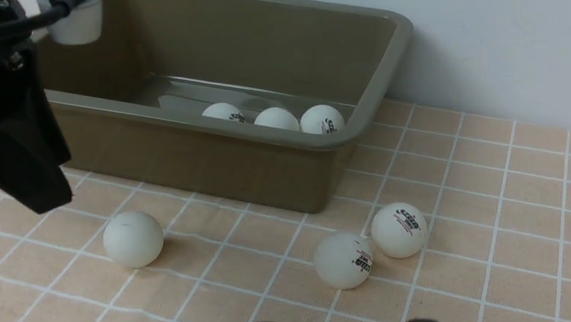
In this picture, how far from the camera is point column 62, row 299 (inches)? about 18.3in
Relative to the camera, is point column 23, row 99 farther off than point column 40, row 224? Answer yes or no. no
Could you tell me how far apart point column 252, row 275 and point column 23, row 99 really are (inches)? about 7.9in
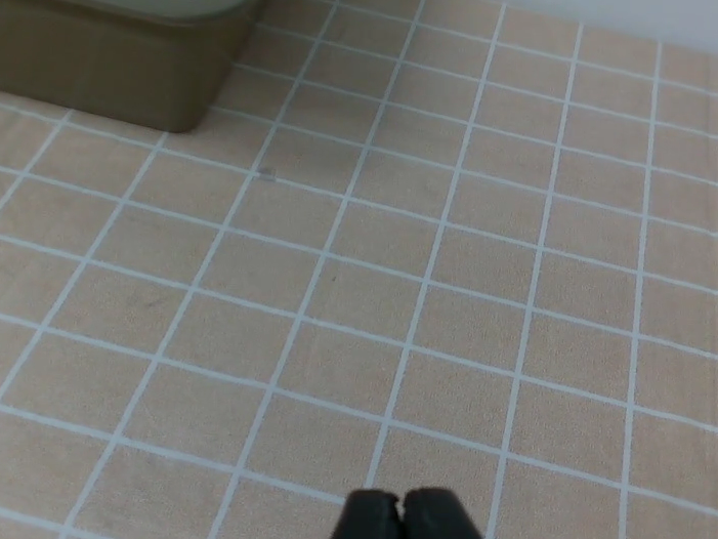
In this picture, how far from the camera is point column 231, row 437 (inches)? about 13.9in
Relative to the camera, is point column 695, row 417 farther off than point column 614, row 70? Answer yes or no. no
Could you tell me how far apart point column 695, row 417 and point column 428, row 303 really are (inches)? about 4.8in
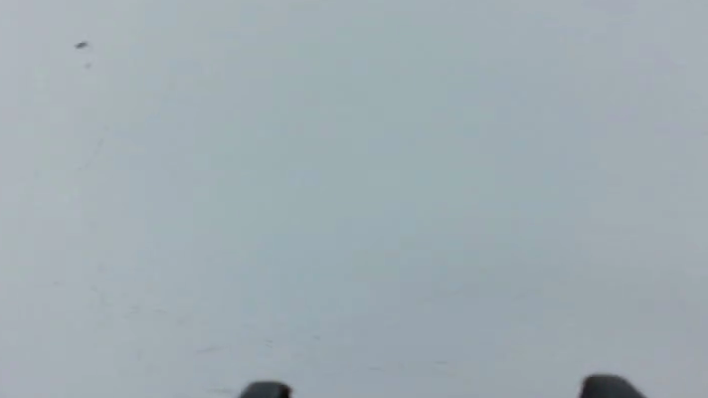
In this picture, how far from the camera is point column 213, row 301 (inches)? about 15.4in
Relative to the camera, is point column 352, row 53 farther off than point column 243, row 314? Answer yes or no. no
Could you tell me how far apart point column 87, row 18 and point column 243, row 314 really are (inches)? about 5.4in
